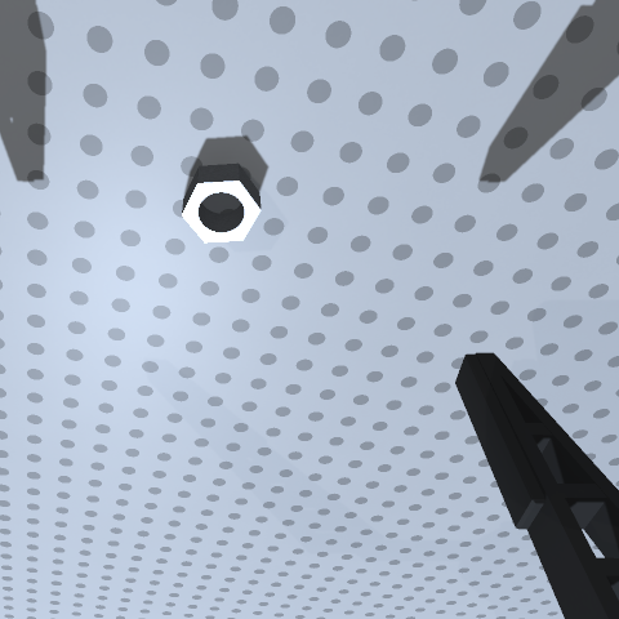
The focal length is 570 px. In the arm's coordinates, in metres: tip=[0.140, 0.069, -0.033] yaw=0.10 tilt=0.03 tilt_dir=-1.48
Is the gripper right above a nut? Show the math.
Nut: pixel (216, 221)
Going straight down, the gripper lands at: (226, 264)
Gap right in the image ≈ -0.002 m
Gap up in the image ≈ 0.015 m
Image right, in the arm's axes = (cos(yaw), sin(yaw)) = (cos(0.10), sin(0.10)) = (0.995, 0.100)
Image up, in the arm's axes = (-sin(yaw), cos(yaw)) = (-0.100, 0.995)
Move = gap right × image right + gap up × image up = -0.002 × (0.995, 0.100) + 0.015 × (-0.100, 0.995) = (-0.003, 0.015) m
New position = tip + move = (0.140, 0.069) + (-0.003, 0.015) = (0.137, 0.084) m
Length of the move = √((-0.003)² + 0.015²) = 0.015 m
Lined up (within 0.02 m)? 0.015 < 0.02, so yes
